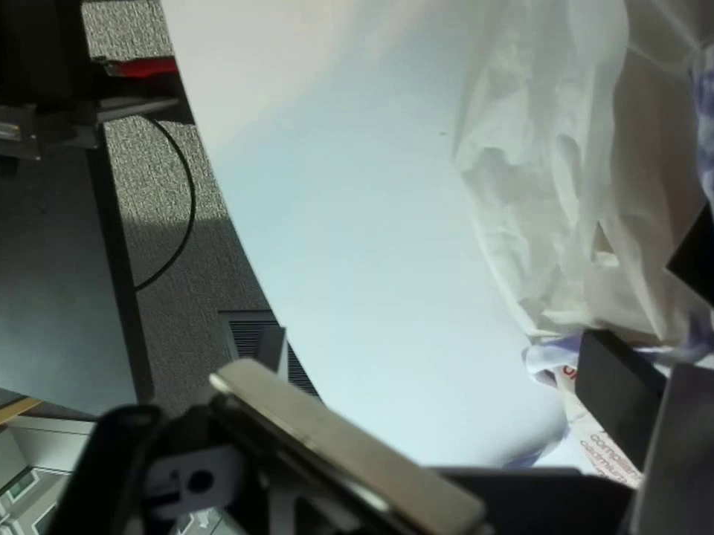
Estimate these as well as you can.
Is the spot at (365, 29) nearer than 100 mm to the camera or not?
no
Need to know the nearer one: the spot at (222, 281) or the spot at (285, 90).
the spot at (285, 90)
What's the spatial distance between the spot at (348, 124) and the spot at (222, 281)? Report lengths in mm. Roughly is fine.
1087 mm
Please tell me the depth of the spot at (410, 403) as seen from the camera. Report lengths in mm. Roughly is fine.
245 mm
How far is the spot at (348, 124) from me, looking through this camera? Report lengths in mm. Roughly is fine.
204 mm
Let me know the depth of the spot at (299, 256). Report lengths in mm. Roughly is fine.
234 mm
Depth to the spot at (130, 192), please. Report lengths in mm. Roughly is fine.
1201 mm
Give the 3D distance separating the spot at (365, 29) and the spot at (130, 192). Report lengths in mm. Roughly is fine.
1137 mm
